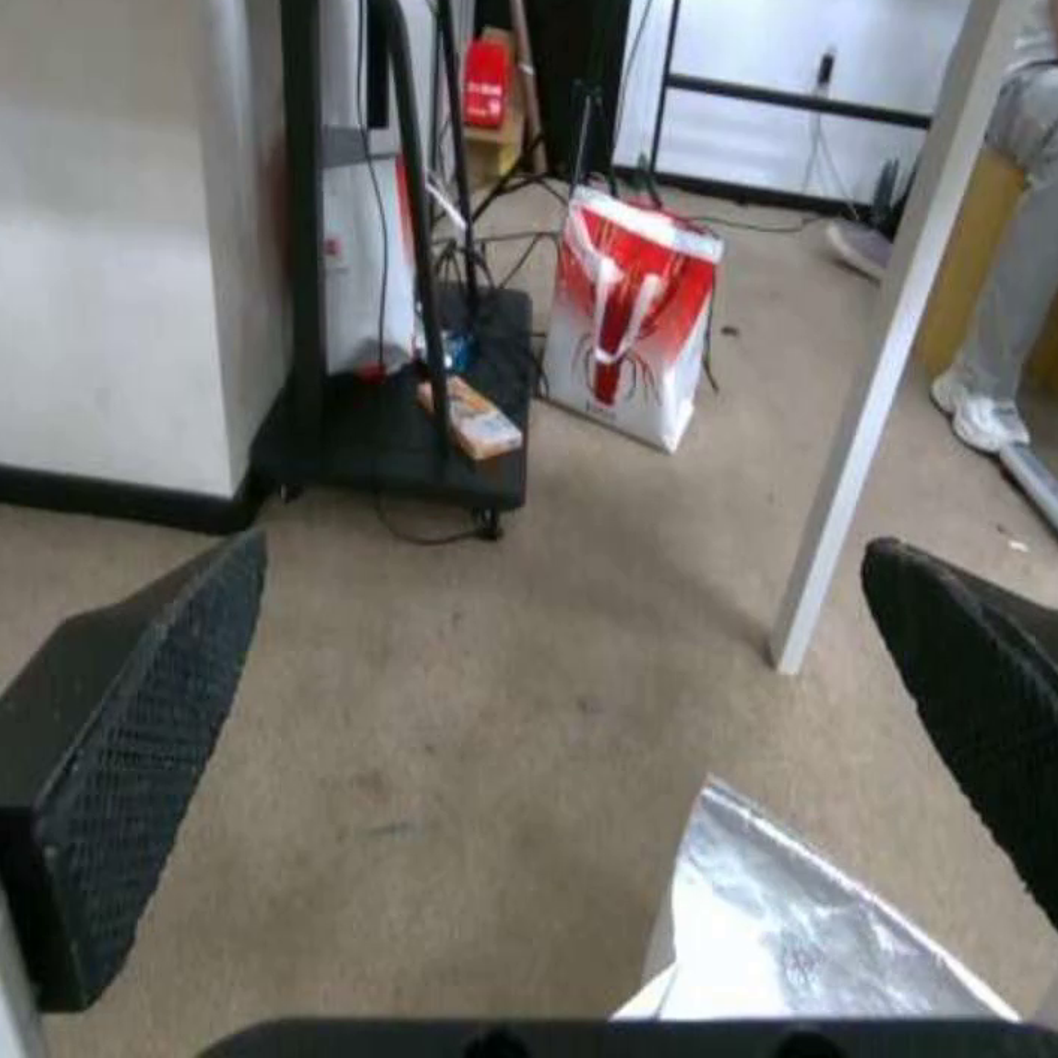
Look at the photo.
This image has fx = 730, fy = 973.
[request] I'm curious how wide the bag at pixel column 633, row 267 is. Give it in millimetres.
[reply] 279
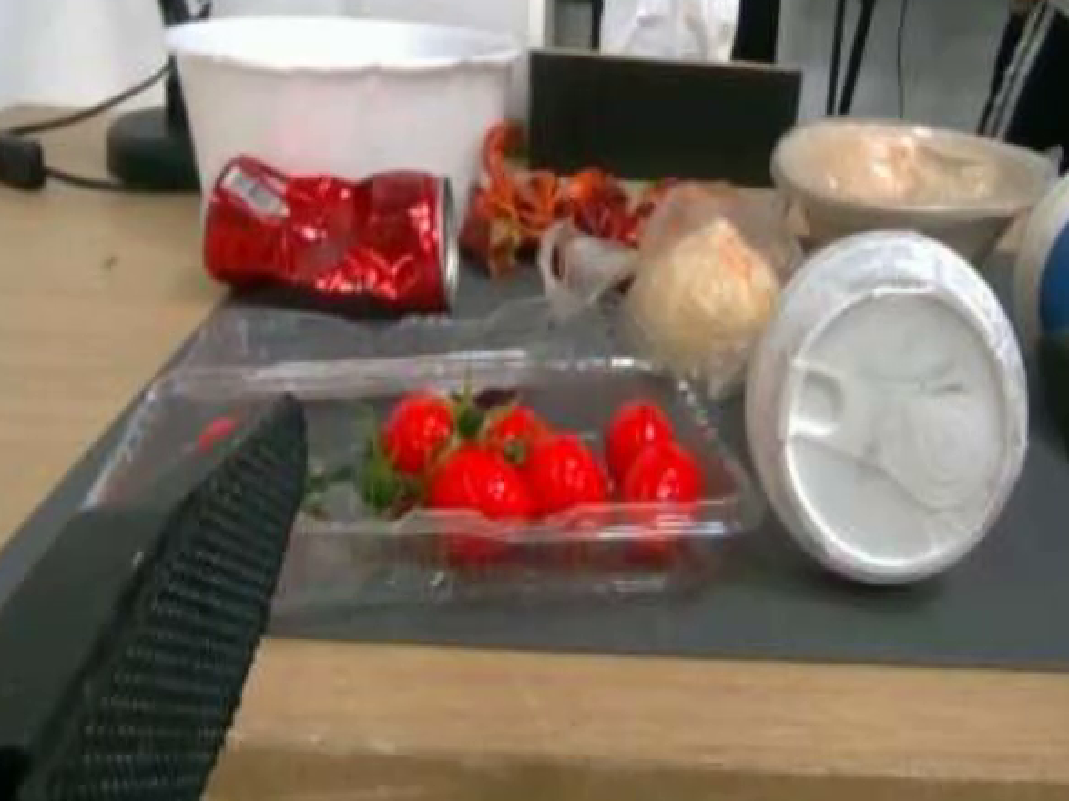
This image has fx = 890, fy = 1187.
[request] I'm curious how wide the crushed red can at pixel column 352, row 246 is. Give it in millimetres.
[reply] 64
